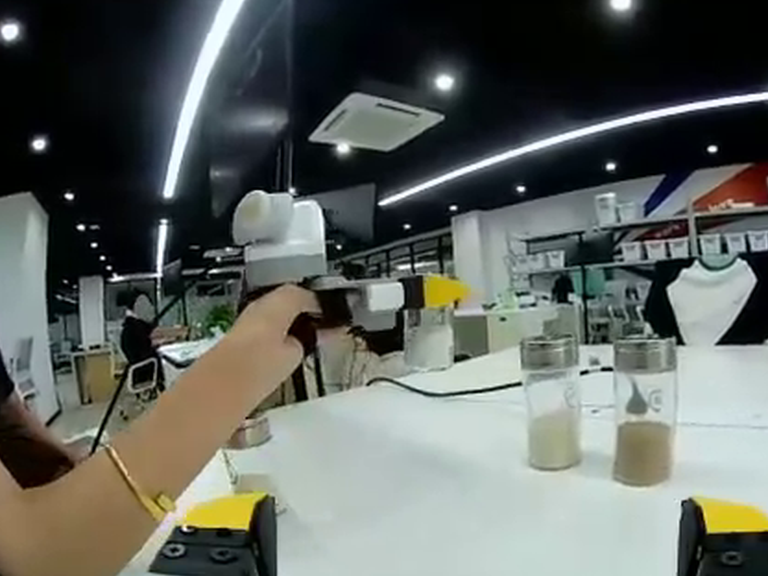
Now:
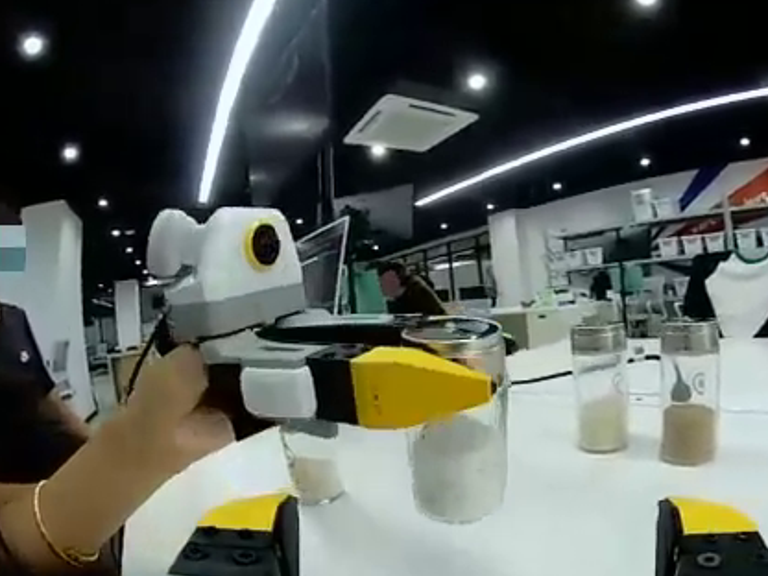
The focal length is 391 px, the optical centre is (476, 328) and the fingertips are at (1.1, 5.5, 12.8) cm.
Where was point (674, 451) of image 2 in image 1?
[627, 469]
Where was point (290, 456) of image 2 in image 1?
[233, 474]
